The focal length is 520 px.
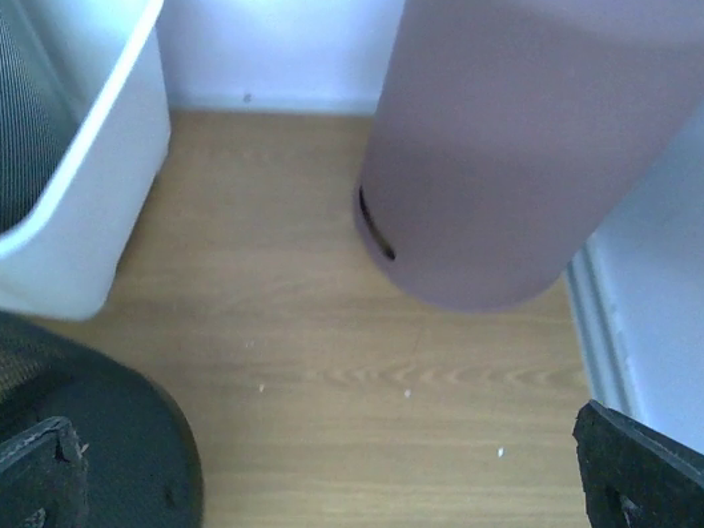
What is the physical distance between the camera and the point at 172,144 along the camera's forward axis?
538mm

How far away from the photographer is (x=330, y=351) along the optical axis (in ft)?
1.473

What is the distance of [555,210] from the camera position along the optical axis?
35.8cm

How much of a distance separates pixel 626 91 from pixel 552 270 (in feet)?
0.692

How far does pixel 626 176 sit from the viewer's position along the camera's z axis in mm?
340

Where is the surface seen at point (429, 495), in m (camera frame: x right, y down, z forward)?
(0.059, 0.178, 0.402)

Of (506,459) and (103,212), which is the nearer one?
(103,212)

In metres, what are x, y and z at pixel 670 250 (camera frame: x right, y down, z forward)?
(0.277, -0.012, 0.463)

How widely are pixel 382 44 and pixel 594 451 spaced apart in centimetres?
52.0

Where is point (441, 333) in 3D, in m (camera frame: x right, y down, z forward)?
(0.079, 0.061, 0.467)

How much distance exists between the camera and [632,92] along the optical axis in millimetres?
267

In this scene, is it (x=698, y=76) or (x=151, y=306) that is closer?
(x=698, y=76)

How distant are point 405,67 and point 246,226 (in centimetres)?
22.8

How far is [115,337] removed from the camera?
1.430ft

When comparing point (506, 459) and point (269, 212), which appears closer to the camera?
point (506, 459)

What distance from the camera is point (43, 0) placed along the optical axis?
0.427 meters

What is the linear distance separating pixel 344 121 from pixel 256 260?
0.196 m

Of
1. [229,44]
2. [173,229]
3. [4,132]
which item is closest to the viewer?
[4,132]

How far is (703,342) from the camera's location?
1.389 feet

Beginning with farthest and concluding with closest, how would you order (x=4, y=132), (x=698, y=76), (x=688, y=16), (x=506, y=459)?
1. (x=506, y=459)
2. (x=4, y=132)
3. (x=698, y=76)
4. (x=688, y=16)

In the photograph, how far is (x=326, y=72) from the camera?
1.864 ft

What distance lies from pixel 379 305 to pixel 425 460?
13.7cm

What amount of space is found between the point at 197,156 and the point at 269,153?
74mm
